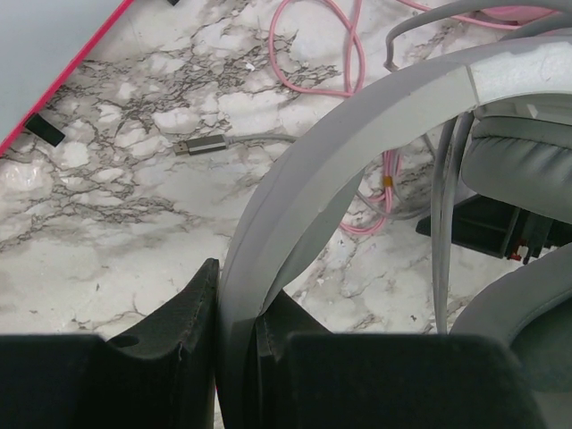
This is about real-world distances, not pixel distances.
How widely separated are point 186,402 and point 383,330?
1.358ft

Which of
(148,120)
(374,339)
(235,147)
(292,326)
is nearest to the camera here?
(374,339)

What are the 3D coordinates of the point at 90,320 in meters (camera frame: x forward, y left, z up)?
(0.333, 0.176, -0.095)

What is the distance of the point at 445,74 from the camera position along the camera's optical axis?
85 mm

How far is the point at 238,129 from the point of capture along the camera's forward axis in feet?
1.172

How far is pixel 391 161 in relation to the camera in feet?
1.372

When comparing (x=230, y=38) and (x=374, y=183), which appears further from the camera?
(x=374, y=183)

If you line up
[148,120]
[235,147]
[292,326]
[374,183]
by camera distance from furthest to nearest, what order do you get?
[374,183] > [235,147] > [148,120] > [292,326]

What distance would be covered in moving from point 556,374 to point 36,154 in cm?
35.3

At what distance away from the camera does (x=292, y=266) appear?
101mm

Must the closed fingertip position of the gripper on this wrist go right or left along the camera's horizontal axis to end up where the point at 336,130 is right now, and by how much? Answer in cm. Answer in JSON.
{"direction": "right", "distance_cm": 3.0}

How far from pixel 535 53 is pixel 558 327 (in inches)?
3.36

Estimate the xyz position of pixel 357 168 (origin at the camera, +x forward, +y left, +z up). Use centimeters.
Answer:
(8.6, -1.5, 1.0)

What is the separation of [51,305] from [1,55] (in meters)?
0.202

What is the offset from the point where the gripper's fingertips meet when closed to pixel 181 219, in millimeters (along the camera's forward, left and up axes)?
(203, 78, 16)

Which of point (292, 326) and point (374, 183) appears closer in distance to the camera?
point (292, 326)

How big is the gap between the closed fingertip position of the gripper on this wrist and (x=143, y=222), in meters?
0.221

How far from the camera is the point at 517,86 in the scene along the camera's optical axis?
8.8 centimetres

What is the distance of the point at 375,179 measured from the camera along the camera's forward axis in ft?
1.363

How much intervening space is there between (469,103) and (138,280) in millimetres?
323

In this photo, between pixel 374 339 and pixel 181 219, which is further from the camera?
pixel 181 219

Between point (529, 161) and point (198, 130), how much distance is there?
0.282m

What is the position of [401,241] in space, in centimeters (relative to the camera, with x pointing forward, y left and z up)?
(43.8, -12.7, -3.0)

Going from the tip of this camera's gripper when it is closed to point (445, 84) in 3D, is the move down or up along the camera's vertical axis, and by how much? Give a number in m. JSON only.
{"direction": "up", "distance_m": 0.048}

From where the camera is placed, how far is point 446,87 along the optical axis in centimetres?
8.5

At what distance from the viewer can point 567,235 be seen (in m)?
0.339

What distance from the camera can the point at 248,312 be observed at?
9.2 centimetres
